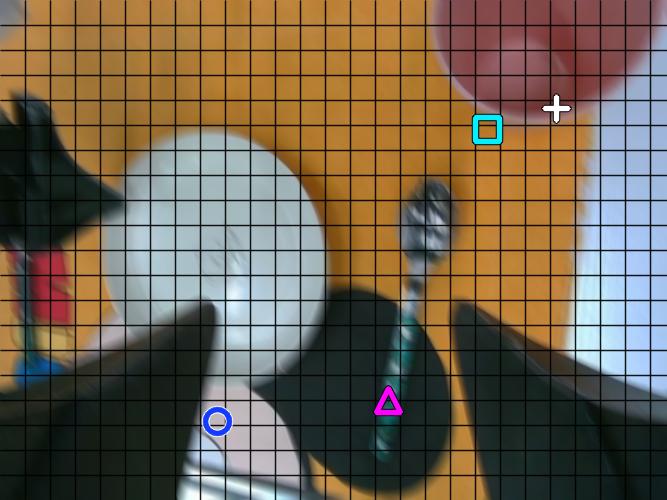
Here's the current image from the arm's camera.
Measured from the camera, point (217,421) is 40 cm away.
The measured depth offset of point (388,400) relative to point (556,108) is 5 cm.
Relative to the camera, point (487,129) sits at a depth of 30 cm.
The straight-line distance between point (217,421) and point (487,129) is 32 cm.
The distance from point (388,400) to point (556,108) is 23 cm.
